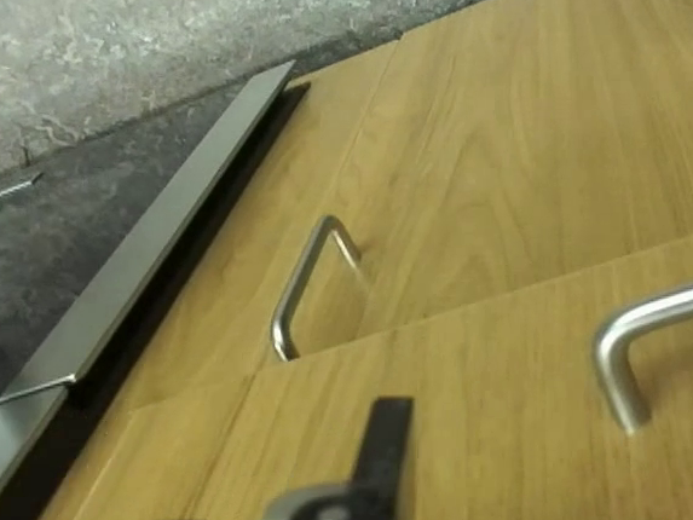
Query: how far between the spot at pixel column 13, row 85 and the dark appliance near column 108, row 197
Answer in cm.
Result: 43.4
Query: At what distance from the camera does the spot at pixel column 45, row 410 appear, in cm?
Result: 42.0
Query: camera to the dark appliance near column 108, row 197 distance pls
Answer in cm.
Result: 72.8
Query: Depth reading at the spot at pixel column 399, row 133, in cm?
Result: 61.0
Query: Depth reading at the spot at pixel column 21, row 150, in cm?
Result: 113.0
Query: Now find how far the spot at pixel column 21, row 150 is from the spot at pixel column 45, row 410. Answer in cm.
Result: 77.6
